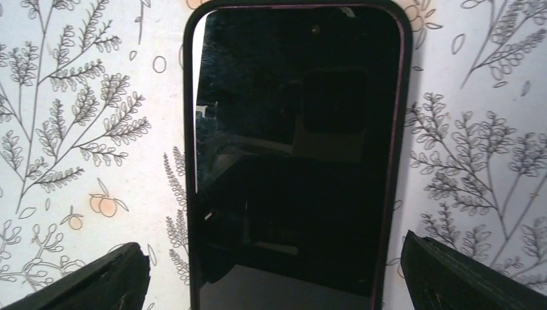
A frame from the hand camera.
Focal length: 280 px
Question: Is the phone located at (296, 161) beyond where the jaws end up after a 2 inches advance along their pointing direction? Write 1 for yes and 0 for no.
Answer: 0

Question: in my own camera frame should I move up or down so I'm pointing straight at the phone located at (296, 161)
Answer: up

